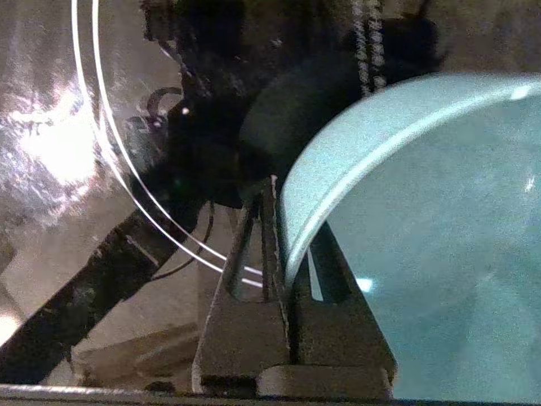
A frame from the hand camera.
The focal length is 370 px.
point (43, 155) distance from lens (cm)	12
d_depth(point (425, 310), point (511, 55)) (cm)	3
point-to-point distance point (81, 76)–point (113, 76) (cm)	1
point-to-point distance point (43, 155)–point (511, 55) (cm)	17
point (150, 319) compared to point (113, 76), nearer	point (113, 76)
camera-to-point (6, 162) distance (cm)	11
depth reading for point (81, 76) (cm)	11
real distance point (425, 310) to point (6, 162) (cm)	18
